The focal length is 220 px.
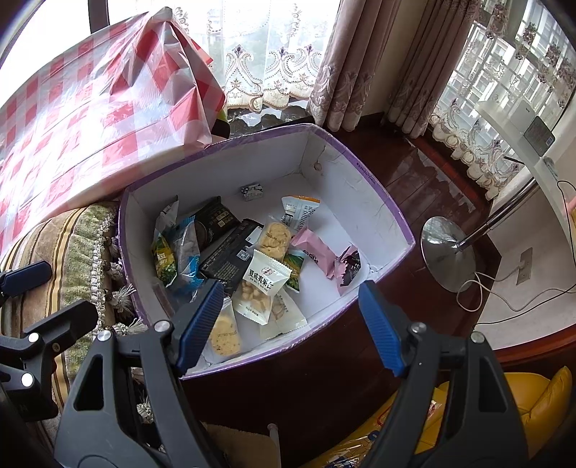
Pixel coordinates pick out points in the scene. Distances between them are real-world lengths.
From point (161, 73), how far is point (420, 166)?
164.9cm

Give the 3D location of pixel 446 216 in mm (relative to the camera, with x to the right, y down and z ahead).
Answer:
(1024, -48, 1205)

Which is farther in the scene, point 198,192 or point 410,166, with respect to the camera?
point 410,166

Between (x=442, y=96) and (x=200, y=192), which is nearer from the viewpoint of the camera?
(x=200, y=192)

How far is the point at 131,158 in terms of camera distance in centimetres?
21.1

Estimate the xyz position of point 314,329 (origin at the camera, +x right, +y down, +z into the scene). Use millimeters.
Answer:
(20, 95, 182)

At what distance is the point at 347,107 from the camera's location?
102.5 cm

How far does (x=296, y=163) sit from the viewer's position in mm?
396

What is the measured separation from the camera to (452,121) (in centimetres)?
109.1

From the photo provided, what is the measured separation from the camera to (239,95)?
37.57 inches

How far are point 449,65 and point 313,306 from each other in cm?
142.9

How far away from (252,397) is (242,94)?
4.259ft

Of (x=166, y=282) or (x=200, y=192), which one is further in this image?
(x=200, y=192)

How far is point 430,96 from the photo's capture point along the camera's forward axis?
102.2 cm

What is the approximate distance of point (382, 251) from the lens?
306mm

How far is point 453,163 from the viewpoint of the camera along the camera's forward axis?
1.264 metres

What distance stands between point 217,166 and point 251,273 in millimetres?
162

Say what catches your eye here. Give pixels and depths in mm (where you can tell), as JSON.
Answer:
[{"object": "white cable", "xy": [504, 299]}, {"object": "yellow bag", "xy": [536, 407]}, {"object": "black packet", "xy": [230, 257], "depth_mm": 283}, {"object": "white nut packet", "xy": [265, 284], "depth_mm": 249}, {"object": "small wrapped sweet", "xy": [253, 191], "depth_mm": 370}]
